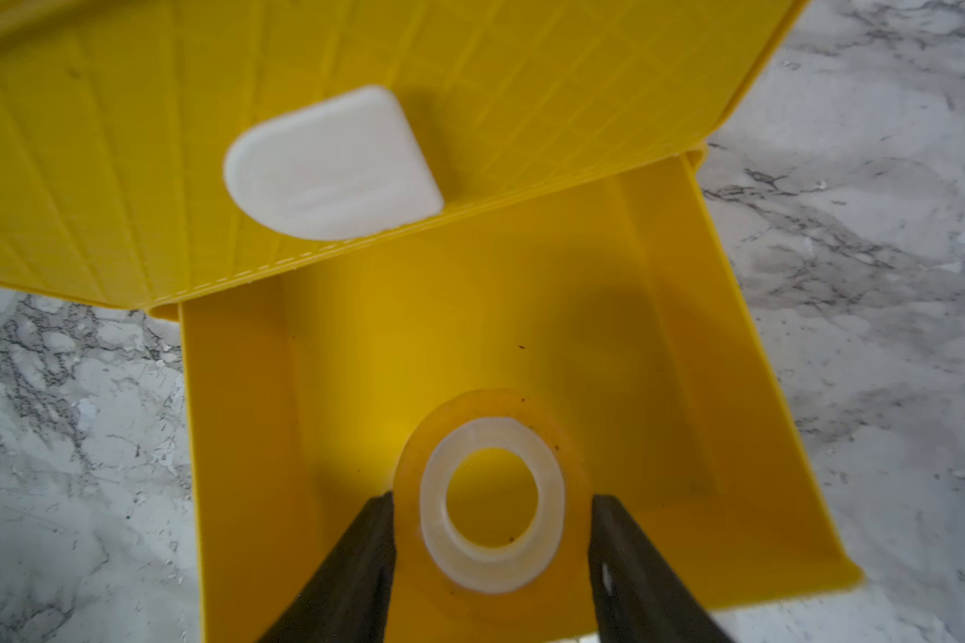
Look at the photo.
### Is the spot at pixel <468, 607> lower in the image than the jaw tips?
Yes.

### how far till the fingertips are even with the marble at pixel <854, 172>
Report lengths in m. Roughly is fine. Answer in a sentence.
The approach depth from the fingertips to the marble at pixel <854, 172> is about 0.12 metres.

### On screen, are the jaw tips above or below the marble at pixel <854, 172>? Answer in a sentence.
In the image, the jaw tips are below the marble at pixel <854, 172>.

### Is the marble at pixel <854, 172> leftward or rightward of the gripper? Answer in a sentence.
To bring the tool in line with the marble at pixel <854, 172>, nudge it right.

